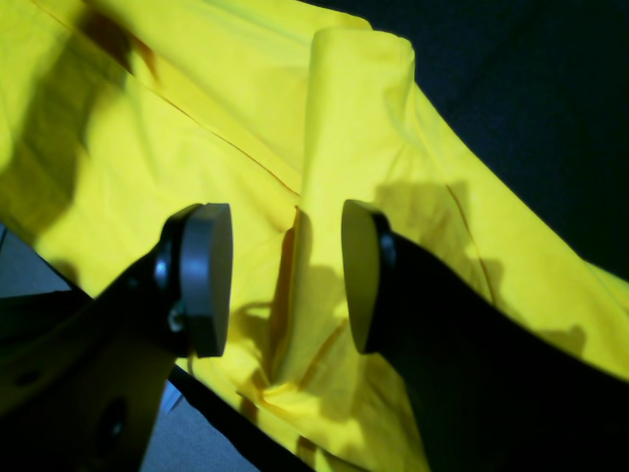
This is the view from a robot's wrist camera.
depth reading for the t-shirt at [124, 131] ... 258mm
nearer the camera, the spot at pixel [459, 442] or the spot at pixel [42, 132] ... The spot at pixel [459, 442]
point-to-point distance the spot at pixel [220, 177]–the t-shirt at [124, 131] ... 86mm
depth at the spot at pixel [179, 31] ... 238mm
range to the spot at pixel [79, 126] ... 262mm
